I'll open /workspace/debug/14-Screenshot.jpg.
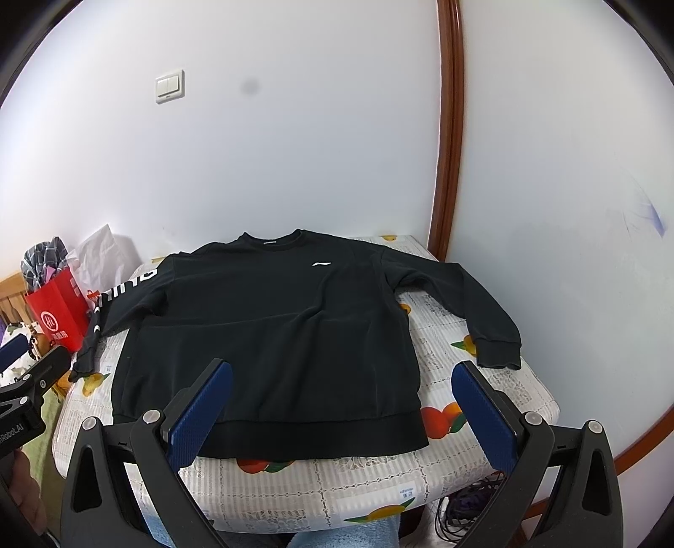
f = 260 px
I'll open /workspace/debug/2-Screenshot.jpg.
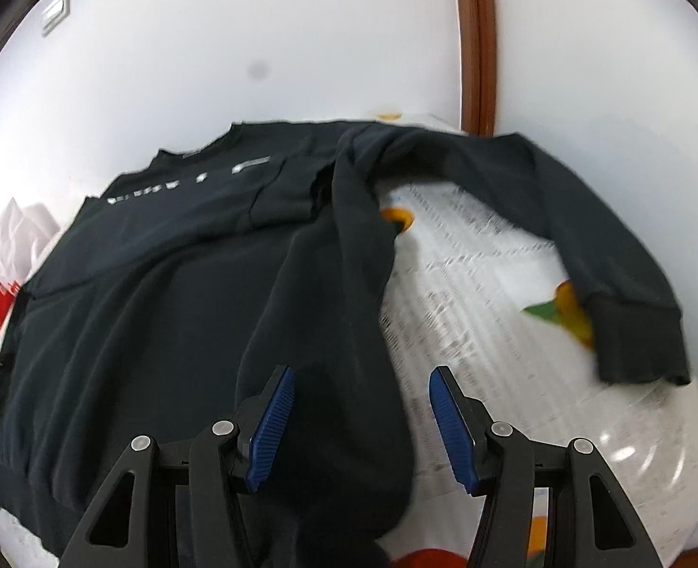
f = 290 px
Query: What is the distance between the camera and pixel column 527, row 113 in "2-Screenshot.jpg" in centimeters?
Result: I'd say 36.3 centimetres.
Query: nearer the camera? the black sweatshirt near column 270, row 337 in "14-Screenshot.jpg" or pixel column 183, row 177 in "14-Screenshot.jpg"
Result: The black sweatshirt near column 270, row 337 in "14-Screenshot.jpg" is closer.
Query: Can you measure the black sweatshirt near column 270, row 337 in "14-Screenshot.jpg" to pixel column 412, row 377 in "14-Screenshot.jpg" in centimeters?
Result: Best guess: 23.0 centimetres.
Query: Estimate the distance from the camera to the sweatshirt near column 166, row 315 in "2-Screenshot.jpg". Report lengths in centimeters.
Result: 16.5 centimetres, roughly.
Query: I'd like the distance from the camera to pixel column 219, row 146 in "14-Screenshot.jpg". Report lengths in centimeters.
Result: 60.0 centimetres.
